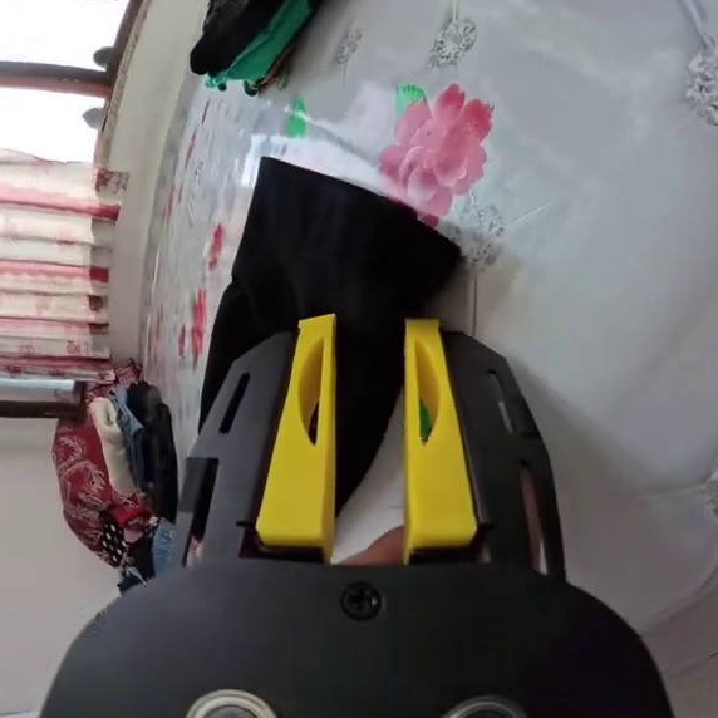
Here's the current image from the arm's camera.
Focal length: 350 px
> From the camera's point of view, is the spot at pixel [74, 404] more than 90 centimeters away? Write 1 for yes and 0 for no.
1
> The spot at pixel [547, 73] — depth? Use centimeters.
about 10.2 centimeters
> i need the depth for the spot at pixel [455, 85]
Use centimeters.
about 14.3 centimeters
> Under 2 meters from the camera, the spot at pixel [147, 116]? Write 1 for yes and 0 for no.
1
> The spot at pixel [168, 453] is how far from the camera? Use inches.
about 34.7 inches
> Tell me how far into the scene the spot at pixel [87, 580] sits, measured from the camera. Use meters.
about 1.434 meters
